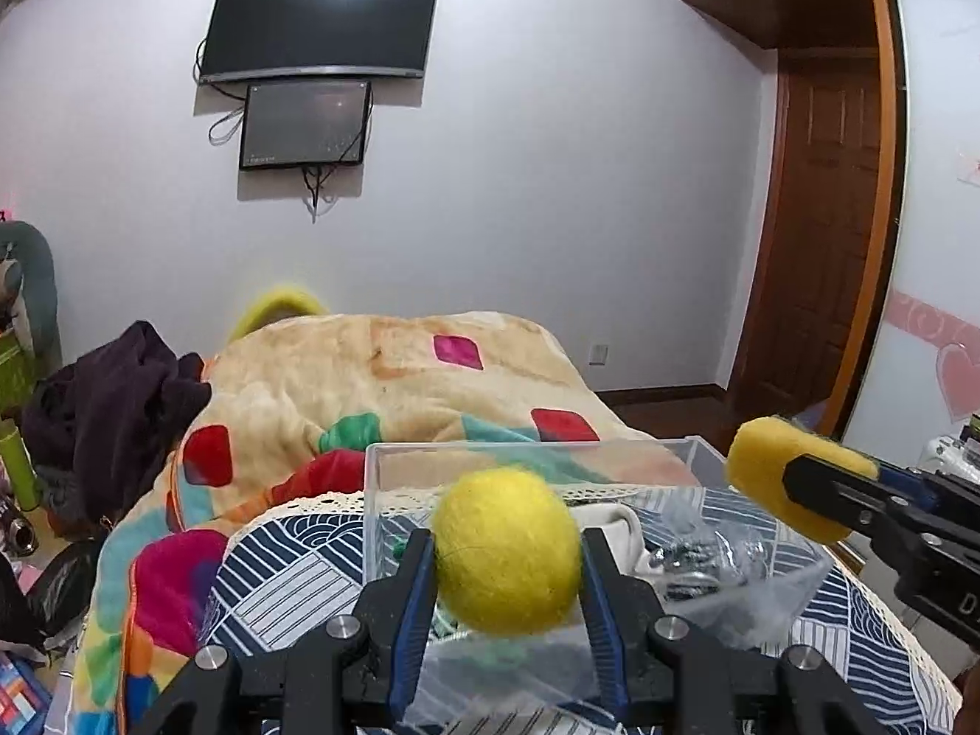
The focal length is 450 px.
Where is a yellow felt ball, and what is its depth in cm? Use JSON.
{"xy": [506, 551], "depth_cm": 10.4}
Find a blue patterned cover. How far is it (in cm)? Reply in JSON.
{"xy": [288, 578], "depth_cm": 25.5}
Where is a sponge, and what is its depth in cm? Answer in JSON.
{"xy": [767, 467], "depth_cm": 15.6}
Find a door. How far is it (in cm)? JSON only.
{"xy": [826, 246], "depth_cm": 155.9}
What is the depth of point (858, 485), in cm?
11.8
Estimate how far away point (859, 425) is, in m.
1.080
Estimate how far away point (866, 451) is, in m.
1.060
